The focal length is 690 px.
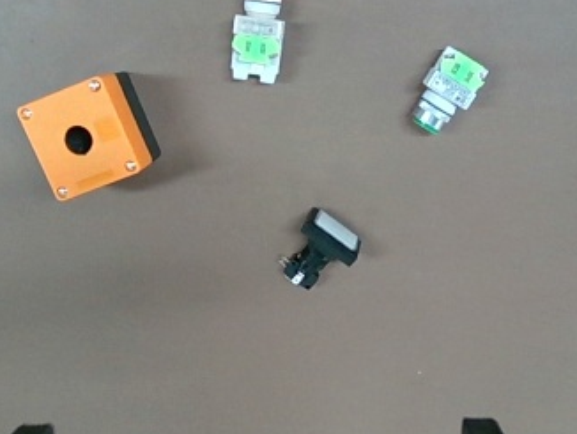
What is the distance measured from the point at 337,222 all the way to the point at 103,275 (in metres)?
0.210

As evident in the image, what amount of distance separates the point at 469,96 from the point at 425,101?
0.110 ft

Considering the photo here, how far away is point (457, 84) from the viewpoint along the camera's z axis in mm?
514

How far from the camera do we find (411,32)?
0.532 m

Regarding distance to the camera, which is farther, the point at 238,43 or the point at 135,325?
the point at 135,325

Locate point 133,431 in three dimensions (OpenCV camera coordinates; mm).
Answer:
(-143, 197, 647)

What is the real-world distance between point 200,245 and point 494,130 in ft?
0.864

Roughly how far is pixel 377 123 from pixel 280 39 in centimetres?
10.5

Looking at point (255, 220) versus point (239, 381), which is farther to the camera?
point (239, 381)

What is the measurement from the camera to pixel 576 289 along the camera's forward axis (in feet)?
1.907

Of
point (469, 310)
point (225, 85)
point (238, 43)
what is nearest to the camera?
point (238, 43)

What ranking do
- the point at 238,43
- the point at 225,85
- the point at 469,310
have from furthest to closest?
the point at 469,310, the point at 225,85, the point at 238,43

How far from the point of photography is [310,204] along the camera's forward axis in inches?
22.70

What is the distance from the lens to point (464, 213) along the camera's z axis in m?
0.570

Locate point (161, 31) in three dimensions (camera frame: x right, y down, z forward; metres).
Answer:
(-0.101, -0.149, 0.545)

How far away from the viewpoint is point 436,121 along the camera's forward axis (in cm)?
52.7

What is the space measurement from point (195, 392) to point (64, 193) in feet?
0.734

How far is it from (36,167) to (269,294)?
22.6 cm

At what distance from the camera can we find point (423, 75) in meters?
0.541

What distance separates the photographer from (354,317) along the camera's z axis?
60.2 centimetres

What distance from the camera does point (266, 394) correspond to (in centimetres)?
62.8

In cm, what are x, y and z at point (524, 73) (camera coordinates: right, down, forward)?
(18.8, -11.4, 53.5)

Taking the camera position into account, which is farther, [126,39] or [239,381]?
[239,381]
